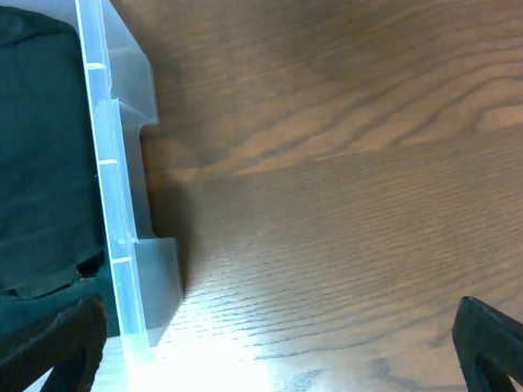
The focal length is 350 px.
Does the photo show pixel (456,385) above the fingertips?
No.
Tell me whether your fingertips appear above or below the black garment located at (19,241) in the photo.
Below.
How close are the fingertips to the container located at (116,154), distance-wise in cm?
13.7 cm.
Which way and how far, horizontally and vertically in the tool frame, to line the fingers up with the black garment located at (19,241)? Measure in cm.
Left 17.5 cm, then down 5.5 cm.
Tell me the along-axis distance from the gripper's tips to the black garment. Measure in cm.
12.7 cm.
